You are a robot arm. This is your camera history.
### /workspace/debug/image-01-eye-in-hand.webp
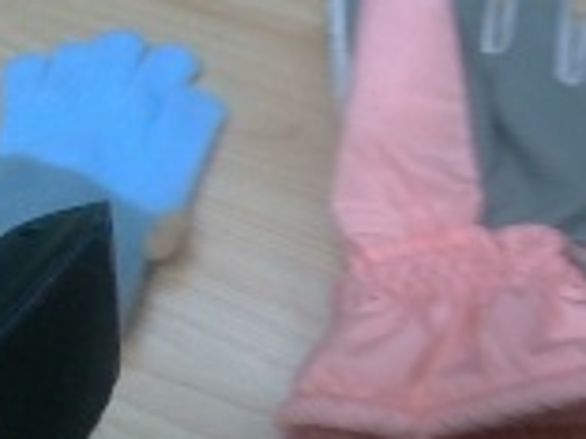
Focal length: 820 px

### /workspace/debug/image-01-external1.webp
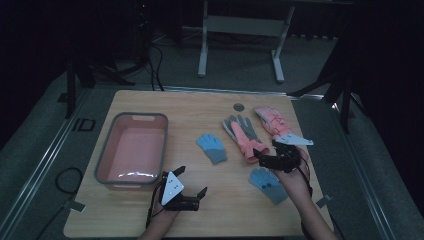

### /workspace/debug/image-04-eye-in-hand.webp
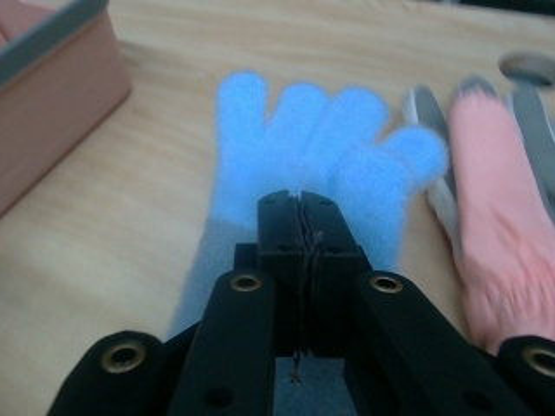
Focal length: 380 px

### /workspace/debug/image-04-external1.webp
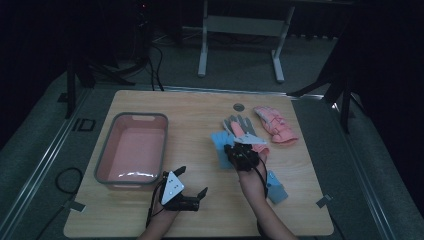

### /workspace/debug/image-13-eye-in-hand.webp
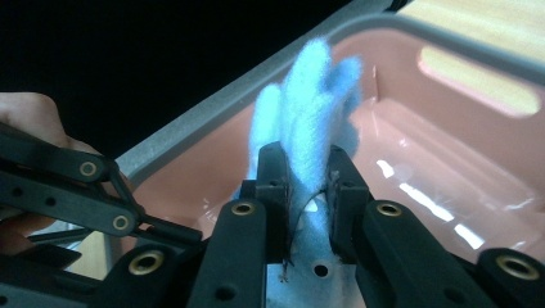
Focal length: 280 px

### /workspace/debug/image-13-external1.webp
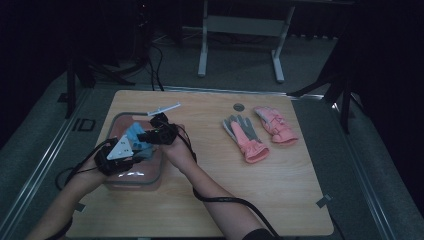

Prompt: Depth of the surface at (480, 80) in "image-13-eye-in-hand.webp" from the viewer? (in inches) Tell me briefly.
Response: The camera is 7.1 in from the surface at (480, 80) in "image-13-eye-in-hand.webp".

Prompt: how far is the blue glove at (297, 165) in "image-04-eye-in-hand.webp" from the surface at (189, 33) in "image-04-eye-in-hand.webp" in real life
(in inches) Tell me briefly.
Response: It's about 12.6 in.

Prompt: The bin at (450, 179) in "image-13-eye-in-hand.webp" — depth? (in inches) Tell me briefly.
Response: The bin at (450, 179) in "image-13-eye-in-hand.webp" sits about 8.4 in away.

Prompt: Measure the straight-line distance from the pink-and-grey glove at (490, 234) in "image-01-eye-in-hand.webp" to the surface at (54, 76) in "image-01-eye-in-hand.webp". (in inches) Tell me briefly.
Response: Around 7.1 in.

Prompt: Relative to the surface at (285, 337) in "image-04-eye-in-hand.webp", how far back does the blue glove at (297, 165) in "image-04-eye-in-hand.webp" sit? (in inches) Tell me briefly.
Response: My estimate is 1.3 in.

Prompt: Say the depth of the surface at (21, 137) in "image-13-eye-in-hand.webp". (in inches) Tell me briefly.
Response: The camera is 3.7 in from the surface at (21, 137) in "image-13-eye-in-hand.webp".

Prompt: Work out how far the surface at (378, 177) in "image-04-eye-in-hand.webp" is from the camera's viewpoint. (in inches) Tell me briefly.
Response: Maybe 4.5 in.

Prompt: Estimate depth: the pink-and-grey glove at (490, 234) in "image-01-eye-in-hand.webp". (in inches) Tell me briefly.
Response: The camera is 8.4 in from the pink-and-grey glove at (490, 234) in "image-01-eye-in-hand.webp".

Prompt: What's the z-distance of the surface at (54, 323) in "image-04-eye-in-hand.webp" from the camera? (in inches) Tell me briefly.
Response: It's roughly 7.9 in from the lens.

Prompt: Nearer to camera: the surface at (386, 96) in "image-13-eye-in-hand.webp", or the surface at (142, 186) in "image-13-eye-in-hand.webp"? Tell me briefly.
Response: The surface at (142, 186) in "image-13-eye-in-hand.webp" is the nearer one.

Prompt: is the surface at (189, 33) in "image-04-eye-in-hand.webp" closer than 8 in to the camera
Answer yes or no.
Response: no

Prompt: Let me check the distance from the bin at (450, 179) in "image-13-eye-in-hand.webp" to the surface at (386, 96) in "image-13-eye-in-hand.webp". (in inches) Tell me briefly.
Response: Just about 3.9 in.

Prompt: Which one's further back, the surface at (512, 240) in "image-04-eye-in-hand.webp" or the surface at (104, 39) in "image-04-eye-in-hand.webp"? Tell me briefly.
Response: The surface at (104, 39) in "image-04-eye-in-hand.webp", I'd say.

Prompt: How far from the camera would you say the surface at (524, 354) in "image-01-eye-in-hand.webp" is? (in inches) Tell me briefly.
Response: I'd estimate 6.9 in.

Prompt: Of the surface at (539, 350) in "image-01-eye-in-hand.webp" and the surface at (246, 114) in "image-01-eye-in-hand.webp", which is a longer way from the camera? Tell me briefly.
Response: The surface at (246, 114) in "image-01-eye-in-hand.webp" is the more distant one.

